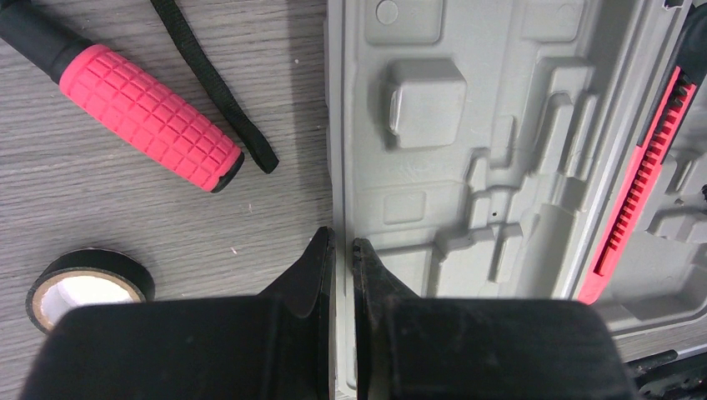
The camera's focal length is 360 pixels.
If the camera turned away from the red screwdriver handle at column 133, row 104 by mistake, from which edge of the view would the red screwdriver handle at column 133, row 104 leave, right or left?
Left.
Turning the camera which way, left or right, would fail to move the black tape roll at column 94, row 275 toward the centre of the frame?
Right.
